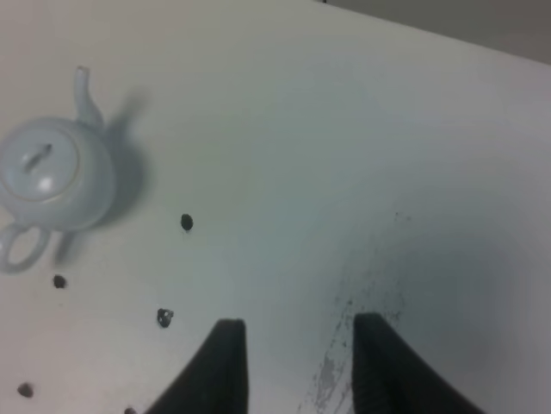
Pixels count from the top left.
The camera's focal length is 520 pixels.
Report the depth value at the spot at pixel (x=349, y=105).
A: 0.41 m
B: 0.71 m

A

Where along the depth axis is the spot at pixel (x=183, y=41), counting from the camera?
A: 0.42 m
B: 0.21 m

A

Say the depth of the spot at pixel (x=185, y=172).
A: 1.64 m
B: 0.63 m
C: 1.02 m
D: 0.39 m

D

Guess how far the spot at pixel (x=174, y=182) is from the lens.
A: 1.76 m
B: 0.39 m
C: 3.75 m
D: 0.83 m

B

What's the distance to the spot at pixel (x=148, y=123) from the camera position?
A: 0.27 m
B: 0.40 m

B

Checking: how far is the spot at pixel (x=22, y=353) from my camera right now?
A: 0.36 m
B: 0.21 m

A

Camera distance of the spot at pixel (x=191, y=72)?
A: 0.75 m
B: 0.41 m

B

